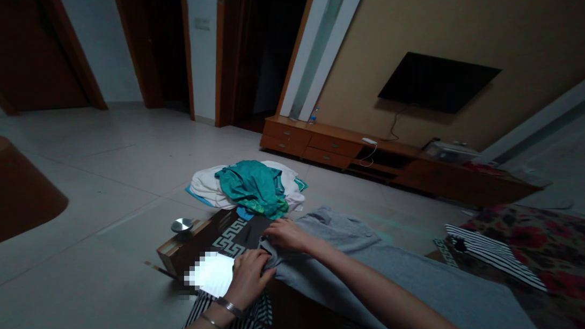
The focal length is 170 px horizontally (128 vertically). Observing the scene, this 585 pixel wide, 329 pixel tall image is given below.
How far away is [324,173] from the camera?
1.89 meters

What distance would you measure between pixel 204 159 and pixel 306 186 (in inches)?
51.75

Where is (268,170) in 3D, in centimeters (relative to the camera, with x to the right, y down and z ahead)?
(-9.1, 3.4, 63.7)

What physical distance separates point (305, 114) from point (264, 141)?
0.64 m

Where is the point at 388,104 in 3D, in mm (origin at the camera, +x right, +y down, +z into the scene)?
(972, -801, 1925)

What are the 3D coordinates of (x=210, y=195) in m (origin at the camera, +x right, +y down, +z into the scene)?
(-0.277, 0.138, 0.532)

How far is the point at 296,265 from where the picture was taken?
0.37 m

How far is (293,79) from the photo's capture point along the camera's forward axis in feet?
6.22

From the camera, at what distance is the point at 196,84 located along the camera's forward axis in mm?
2201

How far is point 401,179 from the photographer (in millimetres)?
1840

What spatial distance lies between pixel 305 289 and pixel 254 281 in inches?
5.14

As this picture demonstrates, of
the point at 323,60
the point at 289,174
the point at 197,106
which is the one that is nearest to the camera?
the point at 289,174

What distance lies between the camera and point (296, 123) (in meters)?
2.11

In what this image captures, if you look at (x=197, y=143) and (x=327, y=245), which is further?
(x=197, y=143)

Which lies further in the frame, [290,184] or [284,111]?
[284,111]

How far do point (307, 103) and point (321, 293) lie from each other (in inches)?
81.04

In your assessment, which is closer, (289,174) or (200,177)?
(200,177)

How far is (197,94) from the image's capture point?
2.32 metres

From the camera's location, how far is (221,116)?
2.49 metres

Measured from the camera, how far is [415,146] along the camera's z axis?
1947mm

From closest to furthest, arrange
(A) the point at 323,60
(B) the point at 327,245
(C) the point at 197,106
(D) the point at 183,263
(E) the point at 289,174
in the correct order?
(B) the point at 327,245, (D) the point at 183,263, (E) the point at 289,174, (A) the point at 323,60, (C) the point at 197,106

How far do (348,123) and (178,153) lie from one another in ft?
6.16

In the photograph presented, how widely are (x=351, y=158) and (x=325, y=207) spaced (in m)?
1.33
